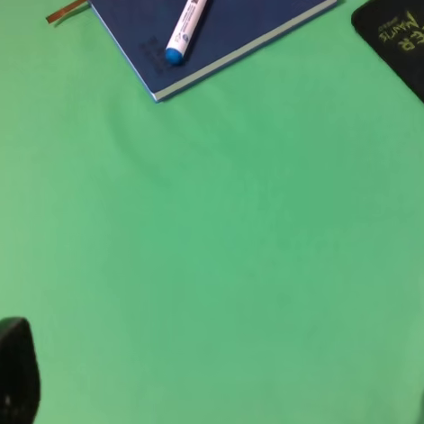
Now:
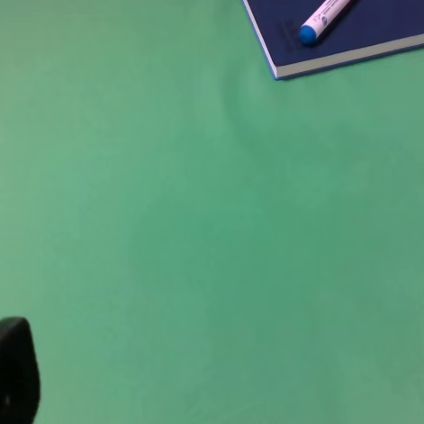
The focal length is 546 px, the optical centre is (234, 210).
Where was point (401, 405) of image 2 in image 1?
[321, 379]
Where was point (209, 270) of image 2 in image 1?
[146, 311]
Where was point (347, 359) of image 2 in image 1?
[274, 354]
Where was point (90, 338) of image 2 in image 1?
[64, 400]
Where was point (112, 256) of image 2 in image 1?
[58, 321]
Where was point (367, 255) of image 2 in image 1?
[272, 259]
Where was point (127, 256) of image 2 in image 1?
[71, 317]
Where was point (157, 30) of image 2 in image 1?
[27, 73]
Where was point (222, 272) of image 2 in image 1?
[158, 309]
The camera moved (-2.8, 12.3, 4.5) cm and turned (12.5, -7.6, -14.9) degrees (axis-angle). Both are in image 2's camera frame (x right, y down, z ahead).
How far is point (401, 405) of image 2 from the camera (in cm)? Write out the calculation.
Same point in image 1: (321, 379)
Lens distortion: small
Without the rotation = (321, 379) rotated by (-12.5, 7.6, 14.9) degrees = (340, 557)
Parallax in y = 557 - 405 = 152 px
Pixels from centre = 557 - 210 = 347 px
Depth = (focal length * move down - pixels from centre * move ahead) / parallax = (546 * 12.3 - 347 * 4.5) / 152 = (6715.8 - 1561.5) / 152 = 5154.3 / 152 = 33.9 cm
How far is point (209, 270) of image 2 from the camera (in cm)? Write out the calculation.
Same point in image 1: (146, 311)
Lens distortion: small
Without the rotation = (146, 311) rotated by (-12.5, 7.6, 14.9) degrees = (176, 419)
Parallax in y = 419 - 270 = 149 px
Pixels from centre = 419 - 210 = 209 px
Depth = (focal length * move down - pixels from centre * move ahead) / parallax = (546 * 12.3 - 209 * 4.5) / 149 = (6715.8 - 940.5) / 149 = 5775.3 / 149 = 38.8 cm
